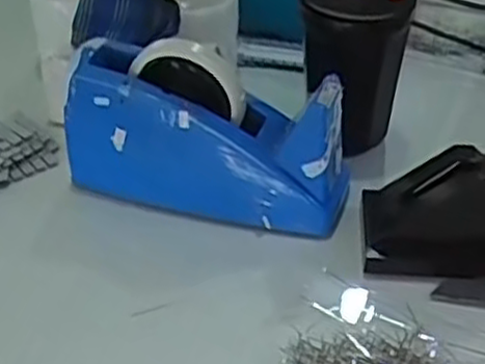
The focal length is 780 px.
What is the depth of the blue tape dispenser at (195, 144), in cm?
57.8
